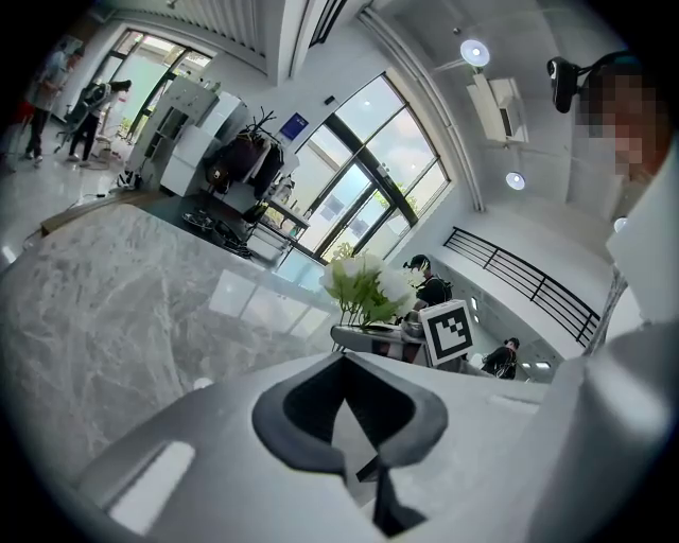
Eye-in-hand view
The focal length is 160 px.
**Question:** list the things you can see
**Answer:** Gripper jaws, a marbled surface, white flowers, a black and white square marker, a coat rack, cabinets, windows, a railing, ceiling lights and people.

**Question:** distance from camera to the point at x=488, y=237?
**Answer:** Roughly 364 centimeters

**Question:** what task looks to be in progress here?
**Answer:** It's unclear; the gripper is open and empty over a marbled surface.

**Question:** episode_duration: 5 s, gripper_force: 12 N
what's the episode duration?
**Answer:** 5 s

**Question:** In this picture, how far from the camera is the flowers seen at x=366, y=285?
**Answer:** Roughly 20 centimeters

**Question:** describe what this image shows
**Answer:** A tilted fisheye view from a gripper over a grey marbled surface, in a bright high-ceilinged room with white flowers, a coat rack, large windows and several people.

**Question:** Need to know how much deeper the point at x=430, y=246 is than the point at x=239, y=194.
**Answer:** Roughly 229 centimeters

